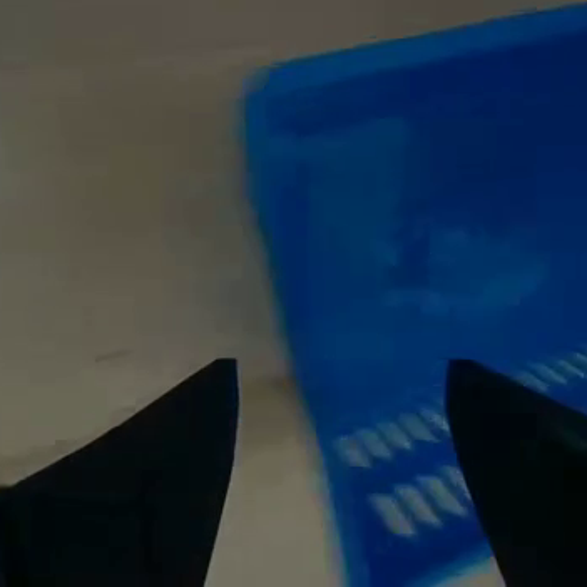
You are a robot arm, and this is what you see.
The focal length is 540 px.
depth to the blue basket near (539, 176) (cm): 16.6
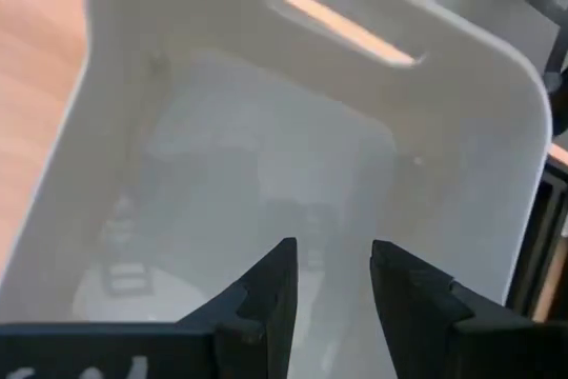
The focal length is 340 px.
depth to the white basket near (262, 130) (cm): 17.5
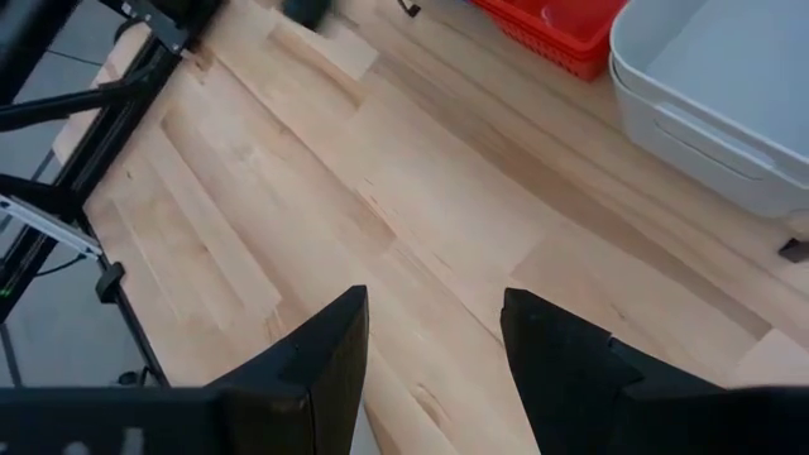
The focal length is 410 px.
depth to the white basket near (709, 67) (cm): 28.3
